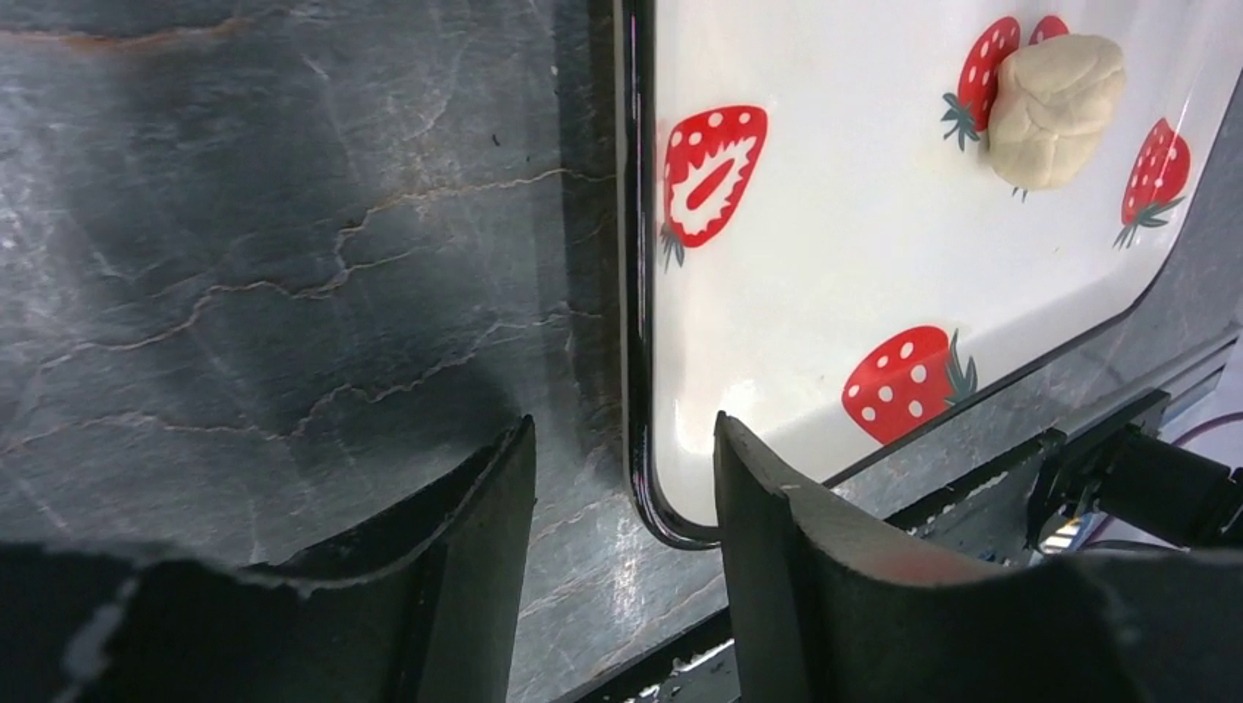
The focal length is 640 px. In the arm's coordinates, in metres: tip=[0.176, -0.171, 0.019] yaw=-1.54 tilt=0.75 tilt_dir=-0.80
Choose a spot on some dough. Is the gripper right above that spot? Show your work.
Dough: at (1063, 76)
Going straight down, the gripper lands at: (590, 407)
Gap right in the picture: about 0.160 m
Gap up in the picture: about 0.078 m
Picture right, in the arm's axes = (cos(yaw), sin(yaw)) = (cos(-1.54), sin(-1.54)) = (0.031, -1.000)
Picture up, in the arm's axes = (-sin(yaw), cos(yaw)) = (1.000, 0.031)
Move = gap right * picture right + gap up * picture up = 0.160 * (0.031, -1.000) + 0.078 * (1.000, 0.031) = (0.083, -0.158) m
New position = tip + move = (0.176, -0.171) + (0.083, -0.158) = (0.259, -0.329) m
Length of the move = sqrt(0.083^2 + (-0.158)^2) = 0.178 m
Lined up (within 0.02 m)? 0.178 >= 0.02, so no
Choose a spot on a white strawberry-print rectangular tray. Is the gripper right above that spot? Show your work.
White strawberry-print rectangular tray: at (856, 279)
Going straight down, the gripper lands at: (590, 407)
Gap right in the picture: about 0.099 m
Gap up in the picture: about 0.018 m
Picture right, in the arm's axes = (cos(yaw), sin(yaw)) = (cos(-1.54), sin(-1.54)) = (0.031, -1.000)
Picture up, in the arm's axes = (-sin(yaw), cos(yaw)) = (1.000, 0.031)
Move = gap right * picture right + gap up * picture up = 0.099 * (0.031, -1.000) + 0.018 * (1.000, 0.031) = (0.021, -0.098) m
New position = tip + move = (0.176, -0.171) + (0.021, -0.098) = (0.197, -0.269) m
Length of the move = sqrt(0.021^2 + (-0.098)^2) = 0.100 m
Lined up (within 0.02 m)? 0.100 >= 0.02, so no
